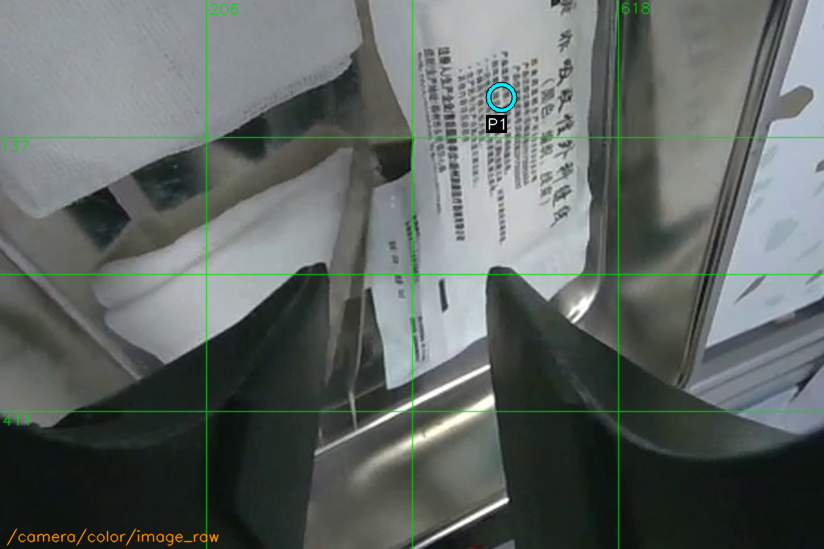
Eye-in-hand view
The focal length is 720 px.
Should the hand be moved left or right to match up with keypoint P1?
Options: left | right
right
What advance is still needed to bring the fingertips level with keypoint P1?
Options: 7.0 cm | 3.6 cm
3.6 cm
